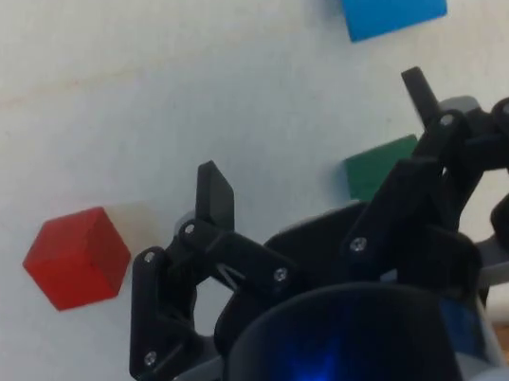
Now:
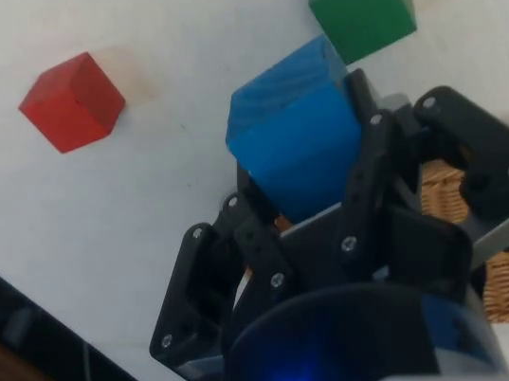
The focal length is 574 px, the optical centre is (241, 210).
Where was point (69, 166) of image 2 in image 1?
[51, 312]
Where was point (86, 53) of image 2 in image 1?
[100, 208]
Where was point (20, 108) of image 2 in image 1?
[23, 264]
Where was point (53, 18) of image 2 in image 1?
[72, 173]
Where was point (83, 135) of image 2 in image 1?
[89, 294]
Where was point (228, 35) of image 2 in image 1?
[253, 206]
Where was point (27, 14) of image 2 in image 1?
[43, 167]
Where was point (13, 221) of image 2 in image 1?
out of view
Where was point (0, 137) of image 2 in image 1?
out of view
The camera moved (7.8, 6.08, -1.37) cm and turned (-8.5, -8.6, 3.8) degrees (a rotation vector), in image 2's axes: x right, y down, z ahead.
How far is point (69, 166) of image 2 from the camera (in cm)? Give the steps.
Same point in image 1: (51, 312)
Lens distortion: small
Corrected for the turn = (51, 312) rotated by (8.5, 8.6, -3.8) degrees = (149, 233)
Parallax in x = 149 - 69 = 80 px
Pixels from centre = 149 - 241 = -92 px
Depth = (focal length * move right - pixels from centre * move ahead) / parallax = (574 * 7.8 - (-92) * (-1.37)) / 80 = (4477.2 - 126.04) / 80 = 4351.16 / 80 = 54.4 cm
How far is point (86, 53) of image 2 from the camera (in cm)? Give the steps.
Same point in image 1: (100, 208)
Lens distortion: small
Corrected for the turn = (100, 208) rotated by (8.5, 8.6, -3.8) degrees = (185, 130)
Parallax in x = 185 - 86 = 99 px
Pixels from centre = 185 - 241 = -56 px
Depth = (focal length * move right - pixels from centre * move ahead) / parallax = (574 * 7.8 - (-56) * (-1.37)) / 99 = (4477.2 - 76.72) / 99 = 4400.48 / 99 = 44.4 cm
